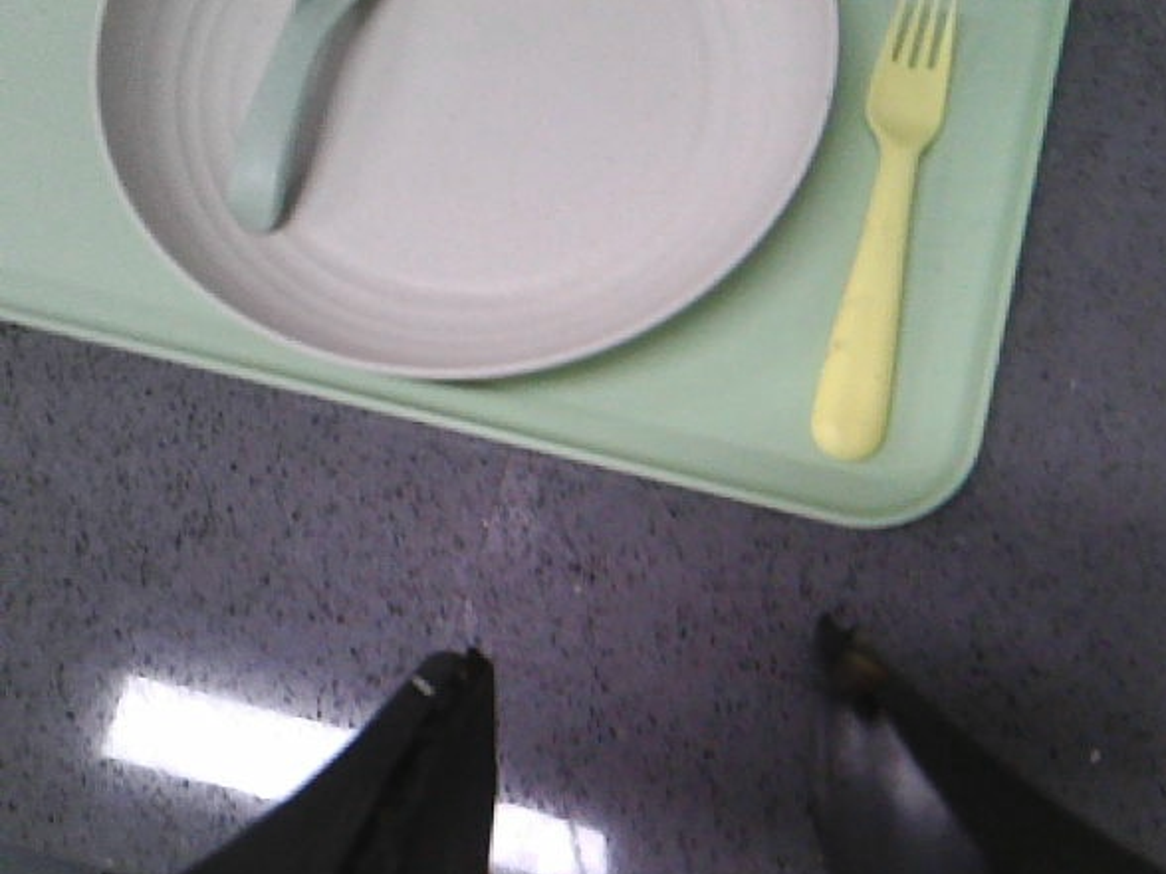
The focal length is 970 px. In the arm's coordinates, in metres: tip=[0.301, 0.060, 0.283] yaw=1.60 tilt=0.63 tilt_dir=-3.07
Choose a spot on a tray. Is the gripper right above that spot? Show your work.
Tray: at (699, 405)
Going straight down, the gripper lands at: (669, 722)
Error right in the picture ≈ 0.012 m
Error up in the picture ≈ 0.094 m
Picture right, in the arm's axes = (cos(yaw), sin(yaw)) = (cos(1.60), sin(1.60)) = (-0.029, 1.000)
Picture up, in the arm's axes = (-sin(yaw), cos(yaw)) = (-1.000, -0.029)
Move = error right × picture right + error up × picture up = 0.012 × (-0.029, 1.000) + 0.094 × (-1.000, -0.029) = (-0.094, 0.009) m
New position = tip + move = (0.301, 0.060) + (-0.094, 0.009) = (0.207, 0.069) m
Distance to move = √((-0.094)² + 0.009²) = 0.094 m
Lined up (within 0.02 m)? 0.094 ≥ 0.02, so no
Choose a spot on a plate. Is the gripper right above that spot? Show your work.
Plate: at (540, 175)
Going straight down, the gripper lands at: (669, 722)
Error right in the picture ≈ -0.037 m
Error up in the picture ≈ 0.170 m
Picture right, in the arm's axes = (cos(yaw), sin(yaw)) = (cos(1.60), sin(1.60)) = (-0.029, 1.000)
Picture up, in the arm's axes = (-sin(yaw), cos(yaw)) = (-1.000, -0.029)
Move = error right × picture right + error up × picture up = -0.037 × (-0.029, 1.000) + 0.170 × (-1.000, -0.029) = (-0.169, -0.042) m
New position = tip + move = (0.301, 0.060) + (-0.169, -0.042) = (0.132, 0.018) m
Distance to move = √((-0.169)² + (-0.042)²) = 0.174 m
Lined up (within 0.02 m)? 0.174 ≥ 0.02, so no
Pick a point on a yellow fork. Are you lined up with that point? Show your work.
Yellow fork: at (915, 66)
Going straight down, the gripper lands at: (669, 722)
Error right in the picture ≈ 0.086 m
Error up in the picture ≈ 0.207 m
Picture right, in the arm's axes = (cos(yaw), sin(yaw)) = (cos(1.60), sin(1.60)) = (-0.029, 1.000)
Picture up, in the arm's axes = (-sin(yaw), cos(yaw)) = (-1.000, -0.029)
Move = error right × picture right + error up × picture up = 0.086 × (-0.029, 1.000) + 0.207 × (-1.000, -0.029) = (-0.209, 0.080) m
New position = tip + move = (0.301, 0.060) + (-0.209, 0.080) = (0.092, 0.140) m
Distance to move = √((-0.209)² + 0.080²) = 0.224 m
Lined up (within 0.02 m)? 0.224 ≥ 0.02, so no
